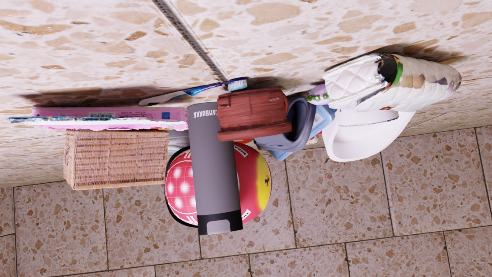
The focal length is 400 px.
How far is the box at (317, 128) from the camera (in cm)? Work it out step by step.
Edge pixels: (275, 158), (330, 108)
True span parallel to the image plane ≈ 16.2 cm
Apparent span = √((330 − 275)² + (158 − 108)²) = 74 px
Distance from the camera = focal length × true span ÷ apparent span = 400 × 16.2 ÷ 74 = 87.6 cm
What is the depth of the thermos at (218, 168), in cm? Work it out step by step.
Edge pixels: (208, 102), (220, 233)
True span parallel to the image plane ≈ 24.8 cm
Apparent span = √((220 − 208)² + (233 − 102)²) = 132 px
Distance from the camera = focal length × true span ÷ apparent span = 400 × 24.8 ÷ 132 = 75.2 cm
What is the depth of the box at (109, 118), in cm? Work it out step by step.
Edge pixels: (8, 118), (188, 119)
True span parallel to the image plane ≈ 27.0 cm
Apparent span = √((188 − 8)² + (119 − 118)²) = 180 px
Distance from the camera = focal length × true span ÷ apparent span = 400 × 27.0 ÷ 180 = 60.0 cm
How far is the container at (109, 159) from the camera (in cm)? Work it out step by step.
Edge pixels: (63, 159), (166, 159)
True span parallel to the image plane ≈ 21.7 cm
Apparent span = 166 − 63 = 103 px
Distance from the camera = focal length × true span ÷ apparent span = 400 × 21.7 ÷ 103 = 84.3 cm
